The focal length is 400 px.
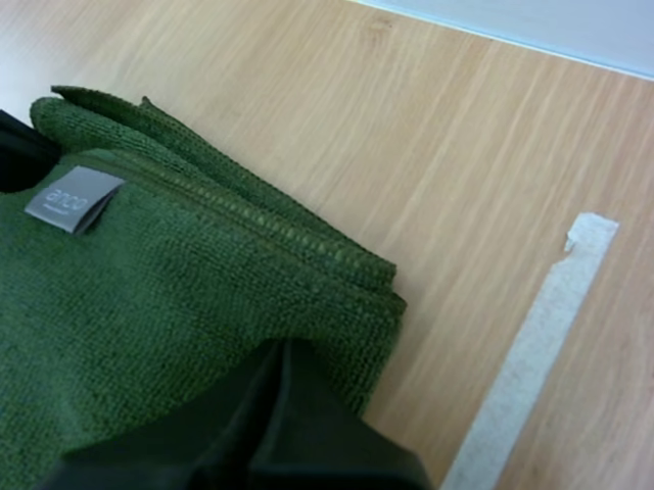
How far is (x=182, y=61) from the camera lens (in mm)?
192

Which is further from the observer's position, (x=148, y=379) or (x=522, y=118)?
(x=522, y=118)

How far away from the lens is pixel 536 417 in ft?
0.367

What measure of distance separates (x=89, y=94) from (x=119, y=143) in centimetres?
3.1

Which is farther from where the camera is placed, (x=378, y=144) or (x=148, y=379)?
(x=378, y=144)

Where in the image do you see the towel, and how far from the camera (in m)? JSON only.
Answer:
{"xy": [153, 277], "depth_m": 0.113}

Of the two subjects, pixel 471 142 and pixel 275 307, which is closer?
pixel 275 307

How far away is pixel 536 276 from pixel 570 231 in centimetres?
1.9

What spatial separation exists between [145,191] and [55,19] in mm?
182

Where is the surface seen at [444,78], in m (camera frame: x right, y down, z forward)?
(0.045, -0.068, 0.156)

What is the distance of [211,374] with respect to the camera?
0.349 ft

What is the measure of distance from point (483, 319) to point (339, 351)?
0.160ft

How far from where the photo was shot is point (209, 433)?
2.40 inches

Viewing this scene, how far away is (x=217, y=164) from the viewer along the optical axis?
0.148m

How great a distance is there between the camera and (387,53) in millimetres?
166

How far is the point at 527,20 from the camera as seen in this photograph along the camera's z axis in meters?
0.151

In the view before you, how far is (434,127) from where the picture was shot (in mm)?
150

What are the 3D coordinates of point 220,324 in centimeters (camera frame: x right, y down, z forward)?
(-3.1, 2.1, 10.9)
